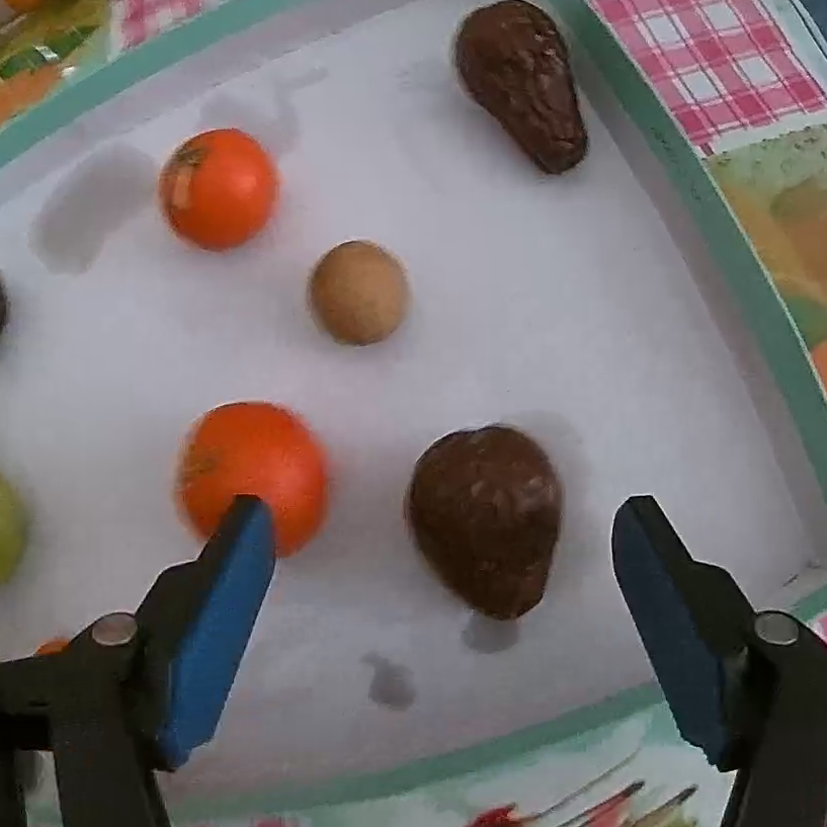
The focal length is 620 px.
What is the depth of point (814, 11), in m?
0.192
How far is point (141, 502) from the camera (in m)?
0.165
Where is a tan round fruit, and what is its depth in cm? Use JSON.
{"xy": [359, 292], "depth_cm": 15.3}
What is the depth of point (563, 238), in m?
0.173
